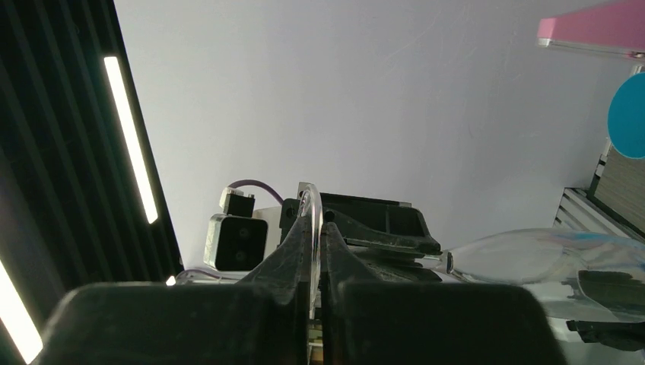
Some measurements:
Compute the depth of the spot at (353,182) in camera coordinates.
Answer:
The spot at (353,182) sits 739 millimetres from the camera.
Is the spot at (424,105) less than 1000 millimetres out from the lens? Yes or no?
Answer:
yes
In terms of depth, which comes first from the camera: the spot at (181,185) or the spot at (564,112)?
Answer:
The spot at (181,185) and the spot at (564,112) differ in depth, and the closer of them is the spot at (564,112).
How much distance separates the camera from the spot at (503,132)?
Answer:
From the viewpoint of this photo, the spot at (503,132) is 659 millimetres away.
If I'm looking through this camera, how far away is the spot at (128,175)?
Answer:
Measured from the camera, the spot at (128,175) is 2129 millimetres away.
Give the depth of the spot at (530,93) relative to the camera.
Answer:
The spot at (530,93) lies at roughly 622 millimetres from the camera.
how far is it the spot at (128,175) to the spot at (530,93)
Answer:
The distance from the spot at (128,175) to the spot at (530,93) is 2254 millimetres.
